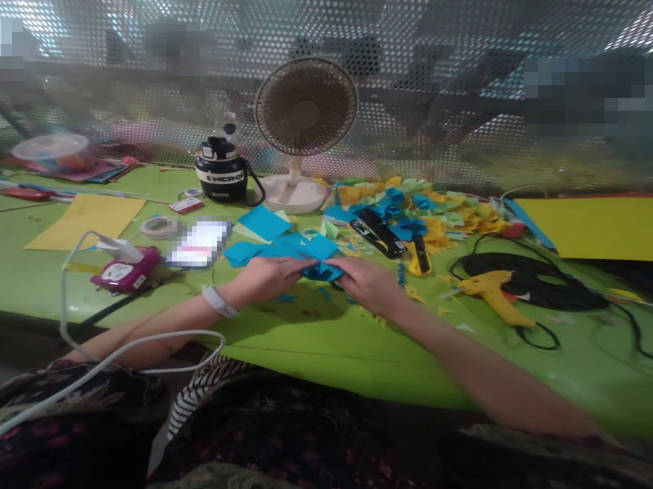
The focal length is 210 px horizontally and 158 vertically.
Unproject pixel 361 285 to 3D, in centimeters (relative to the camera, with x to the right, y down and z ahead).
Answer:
(4.2, 6.9, 28.4)

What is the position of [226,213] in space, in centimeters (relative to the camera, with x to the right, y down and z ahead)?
(-23.4, -9.8, 46.5)

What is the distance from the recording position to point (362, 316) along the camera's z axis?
34.9 centimetres

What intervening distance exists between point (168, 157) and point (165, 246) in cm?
46.9

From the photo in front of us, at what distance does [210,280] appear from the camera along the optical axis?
1.064ft

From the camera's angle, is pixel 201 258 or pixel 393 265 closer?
pixel 201 258

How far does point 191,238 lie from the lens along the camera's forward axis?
365 millimetres

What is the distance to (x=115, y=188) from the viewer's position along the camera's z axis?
0.456 meters

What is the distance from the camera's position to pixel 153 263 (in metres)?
0.307

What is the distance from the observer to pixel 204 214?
44.5 cm

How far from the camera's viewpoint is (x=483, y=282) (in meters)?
0.433

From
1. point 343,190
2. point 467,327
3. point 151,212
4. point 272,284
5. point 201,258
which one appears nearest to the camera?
point 272,284

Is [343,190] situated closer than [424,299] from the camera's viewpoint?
No

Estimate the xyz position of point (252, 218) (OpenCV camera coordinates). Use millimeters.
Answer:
(-167, -77, 458)

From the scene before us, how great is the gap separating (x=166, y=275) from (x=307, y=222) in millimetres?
328

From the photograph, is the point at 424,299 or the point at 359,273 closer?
the point at 359,273

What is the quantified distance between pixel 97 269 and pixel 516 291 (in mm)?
652

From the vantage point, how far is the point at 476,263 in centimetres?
50.2

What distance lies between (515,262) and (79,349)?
0.728m

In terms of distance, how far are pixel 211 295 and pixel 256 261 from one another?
0.265 ft

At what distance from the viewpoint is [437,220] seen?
55.6cm

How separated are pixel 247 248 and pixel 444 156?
894 millimetres

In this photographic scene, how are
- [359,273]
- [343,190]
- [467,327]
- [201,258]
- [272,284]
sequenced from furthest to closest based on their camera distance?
[343,190] > [467,327] > [201,258] > [359,273] > [272,284]
